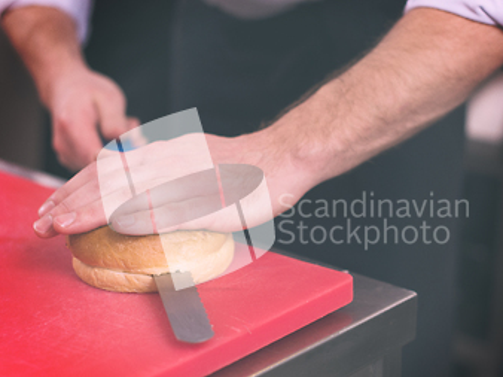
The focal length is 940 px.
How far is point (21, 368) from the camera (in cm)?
56.2
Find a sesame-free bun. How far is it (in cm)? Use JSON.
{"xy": [148, 257], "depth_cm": 63.8}
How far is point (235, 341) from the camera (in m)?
0.59
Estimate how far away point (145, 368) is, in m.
0.56
